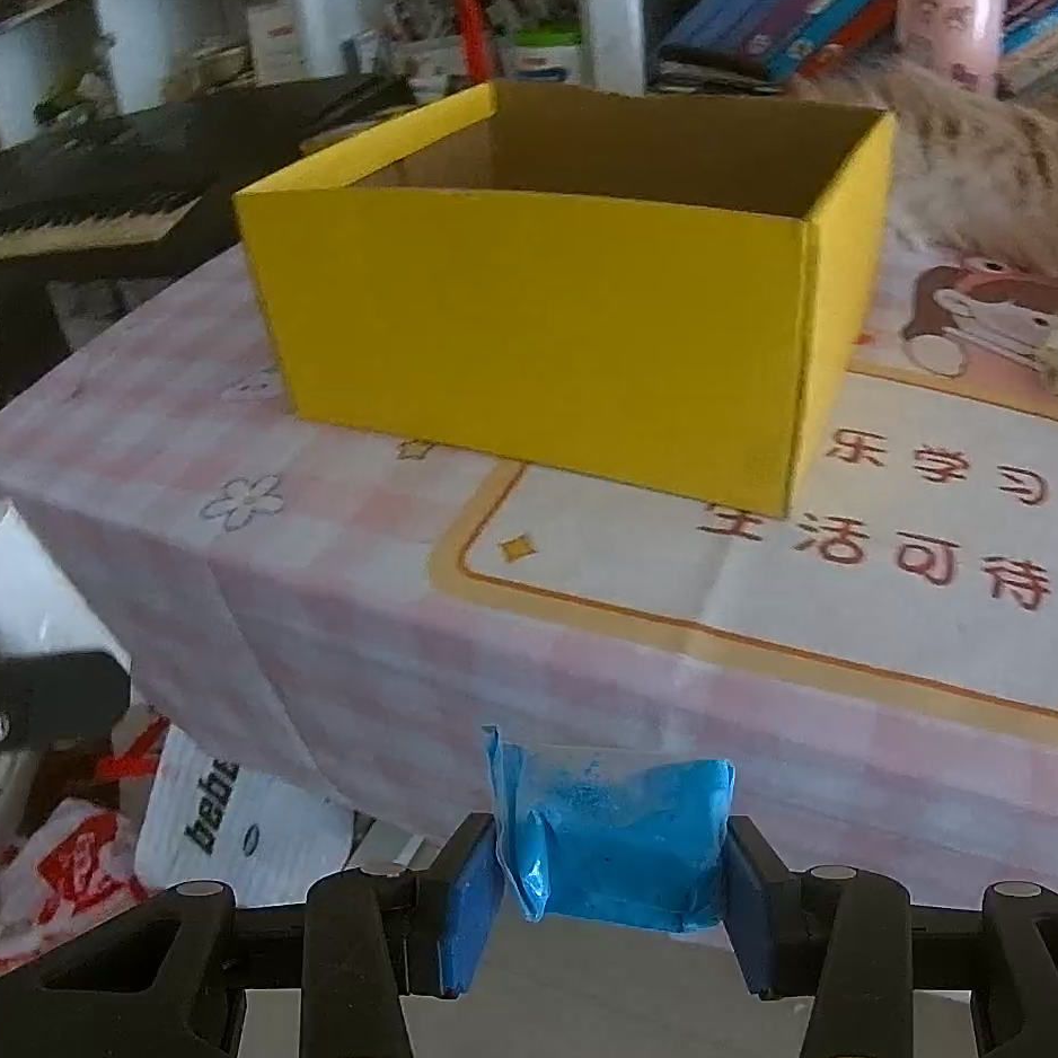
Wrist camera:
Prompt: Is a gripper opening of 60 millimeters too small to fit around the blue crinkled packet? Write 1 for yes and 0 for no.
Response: 0

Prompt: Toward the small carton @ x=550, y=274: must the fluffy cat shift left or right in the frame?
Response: left

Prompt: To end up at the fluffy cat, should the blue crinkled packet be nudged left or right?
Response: right

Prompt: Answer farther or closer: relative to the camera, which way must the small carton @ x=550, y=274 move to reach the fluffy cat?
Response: farther

